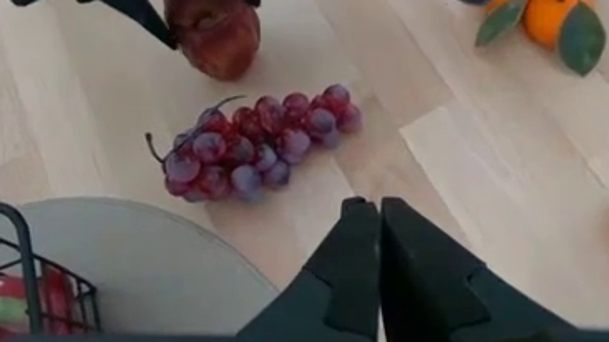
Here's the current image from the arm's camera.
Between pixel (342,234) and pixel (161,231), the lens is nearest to pixel (342,234).
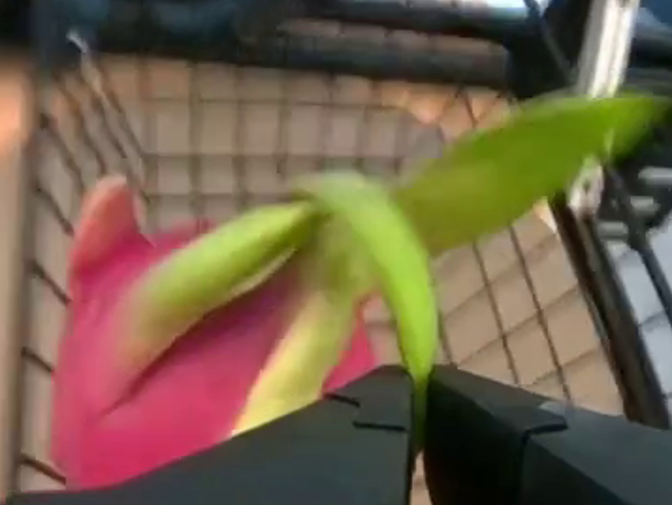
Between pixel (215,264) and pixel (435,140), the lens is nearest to pixel (215,264).
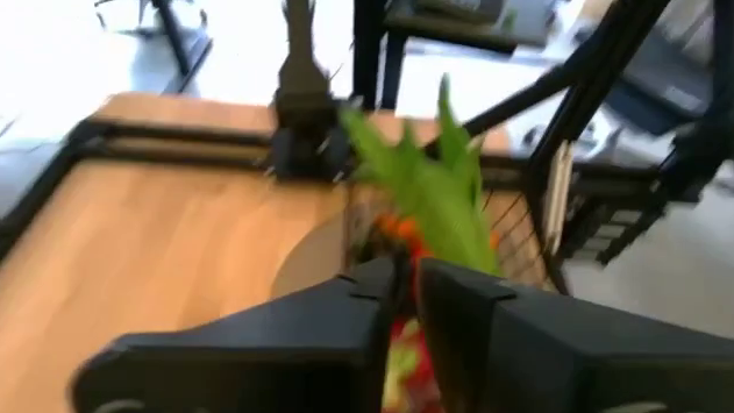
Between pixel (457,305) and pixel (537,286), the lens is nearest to pixel (457,305).
